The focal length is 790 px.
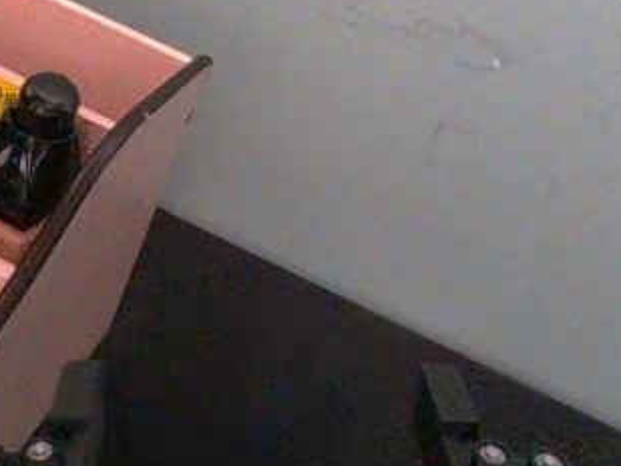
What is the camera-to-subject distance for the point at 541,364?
46.1 cm

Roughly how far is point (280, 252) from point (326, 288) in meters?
0.034

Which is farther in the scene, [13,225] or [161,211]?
[161,211]

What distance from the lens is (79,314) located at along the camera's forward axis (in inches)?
10.70

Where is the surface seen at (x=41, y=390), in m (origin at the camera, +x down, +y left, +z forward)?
(0.054, 0.093, 0.271)

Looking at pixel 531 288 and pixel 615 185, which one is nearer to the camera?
pixel 615 185

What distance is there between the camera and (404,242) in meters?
0.442

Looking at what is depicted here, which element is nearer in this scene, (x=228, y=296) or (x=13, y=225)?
(x=13, y=225)

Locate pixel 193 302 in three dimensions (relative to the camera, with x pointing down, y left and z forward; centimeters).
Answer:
(3.4, 5.9, 39.7)

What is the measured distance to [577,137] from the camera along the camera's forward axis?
39.9 cm

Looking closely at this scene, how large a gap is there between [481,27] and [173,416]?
0.228m

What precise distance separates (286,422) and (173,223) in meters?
0.139

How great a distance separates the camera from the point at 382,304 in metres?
0.462

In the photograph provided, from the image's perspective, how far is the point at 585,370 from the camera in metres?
0.457

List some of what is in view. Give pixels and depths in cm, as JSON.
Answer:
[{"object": "dark bottle", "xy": [19, 157], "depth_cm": 21.0}]

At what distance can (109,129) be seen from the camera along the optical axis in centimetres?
23.9

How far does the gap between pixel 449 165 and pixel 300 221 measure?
3.46 inches

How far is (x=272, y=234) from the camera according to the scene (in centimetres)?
45.6
